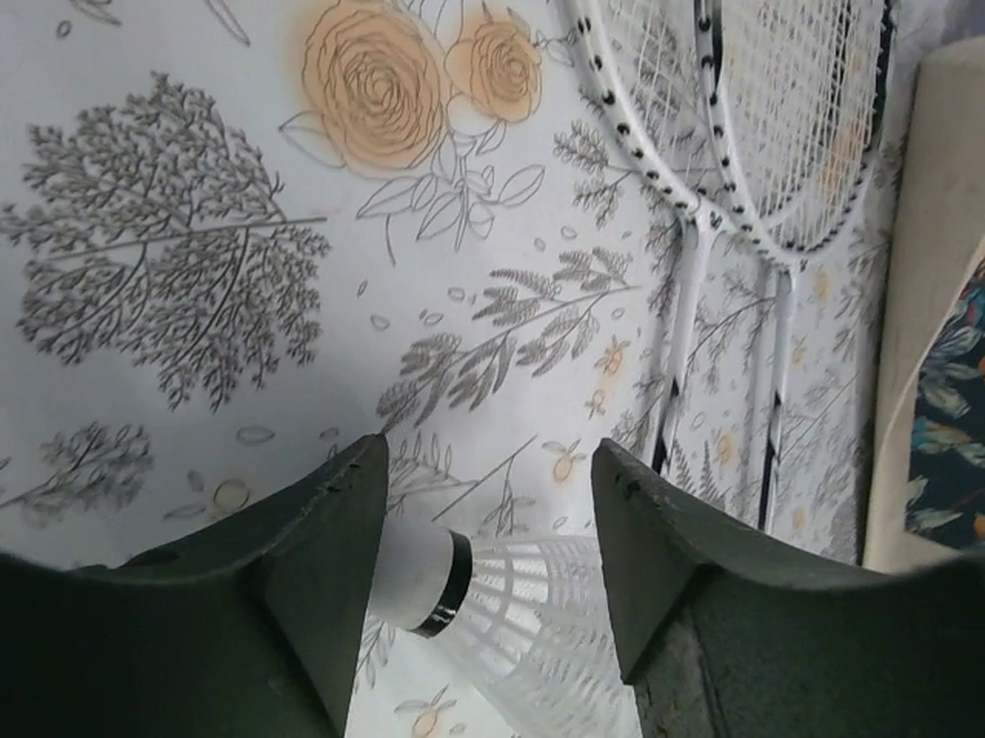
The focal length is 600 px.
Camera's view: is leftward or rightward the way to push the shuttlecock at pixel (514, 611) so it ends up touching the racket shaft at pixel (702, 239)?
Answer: rightward
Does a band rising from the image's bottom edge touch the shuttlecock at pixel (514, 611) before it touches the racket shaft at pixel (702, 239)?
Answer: yes
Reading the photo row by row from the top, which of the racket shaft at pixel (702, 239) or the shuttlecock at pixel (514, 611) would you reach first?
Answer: the racket shaft
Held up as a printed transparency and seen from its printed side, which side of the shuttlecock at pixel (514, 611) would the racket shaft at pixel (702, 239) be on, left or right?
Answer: right
